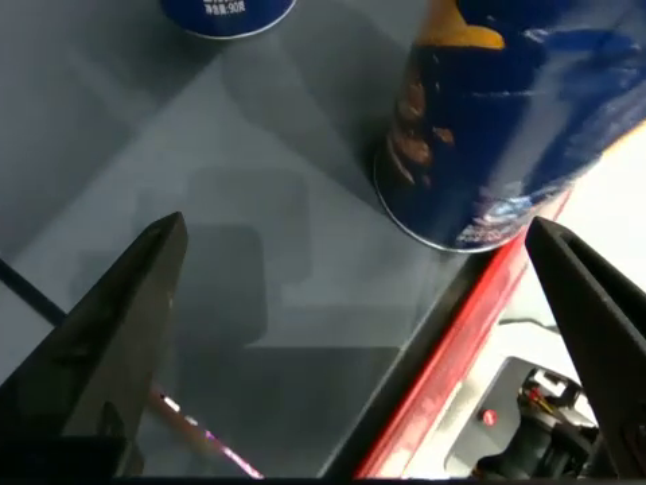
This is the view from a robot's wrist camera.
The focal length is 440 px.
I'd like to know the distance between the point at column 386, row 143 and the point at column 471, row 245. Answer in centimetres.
Looks like 4.9 cm.
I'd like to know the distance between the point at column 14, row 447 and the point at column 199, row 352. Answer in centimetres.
Looks like 9.5 cm.
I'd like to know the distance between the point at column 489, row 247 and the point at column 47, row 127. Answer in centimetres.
Looks like 18.7 cm.
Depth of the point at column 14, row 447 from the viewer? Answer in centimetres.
Looks like 6.4 cm.
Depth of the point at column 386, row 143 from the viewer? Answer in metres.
Roughly 0.161 m.
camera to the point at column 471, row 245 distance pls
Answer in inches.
Roughly 6.4 in from the viewpoint.
